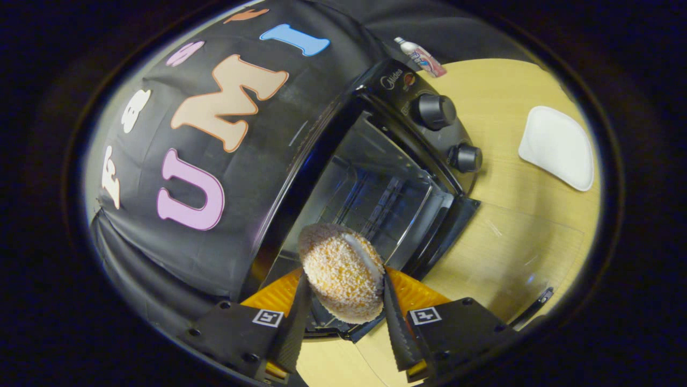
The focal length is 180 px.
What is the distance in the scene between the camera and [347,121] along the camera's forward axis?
0.09 metres

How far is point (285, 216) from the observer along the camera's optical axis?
0.09m

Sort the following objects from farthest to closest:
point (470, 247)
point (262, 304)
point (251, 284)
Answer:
point (470, 247)
point (251, 284)
point (262, 304)

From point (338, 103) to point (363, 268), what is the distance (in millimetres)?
115

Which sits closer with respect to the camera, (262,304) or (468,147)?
(262,304)

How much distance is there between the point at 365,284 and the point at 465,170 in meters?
0.15

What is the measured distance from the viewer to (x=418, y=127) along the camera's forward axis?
10.7 centimetres

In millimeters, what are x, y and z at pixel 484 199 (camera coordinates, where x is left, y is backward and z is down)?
(-166, -167, -2)

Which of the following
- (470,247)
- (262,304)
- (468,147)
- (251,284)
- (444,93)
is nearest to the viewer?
(262,304)

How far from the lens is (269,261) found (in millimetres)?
96

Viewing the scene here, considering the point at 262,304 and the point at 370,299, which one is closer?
the point at 262,304

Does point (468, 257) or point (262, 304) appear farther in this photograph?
point (468, 257)

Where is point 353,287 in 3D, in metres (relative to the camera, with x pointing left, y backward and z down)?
(-0.004, -0.099, 0.064)

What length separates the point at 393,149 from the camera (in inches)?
5.46

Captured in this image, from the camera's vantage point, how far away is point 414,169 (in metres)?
0.17

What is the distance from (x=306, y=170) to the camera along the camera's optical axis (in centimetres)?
8.6

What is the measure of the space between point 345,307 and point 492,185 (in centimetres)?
21.9

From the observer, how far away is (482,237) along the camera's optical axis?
15.0 centimetres

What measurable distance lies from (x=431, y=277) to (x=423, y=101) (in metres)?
0.21

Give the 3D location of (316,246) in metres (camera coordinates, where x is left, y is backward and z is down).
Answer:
(0.021, -0.115, 0.036)

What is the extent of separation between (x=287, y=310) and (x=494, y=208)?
222mm

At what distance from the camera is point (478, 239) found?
15.3cm

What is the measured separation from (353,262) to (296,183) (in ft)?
0.22
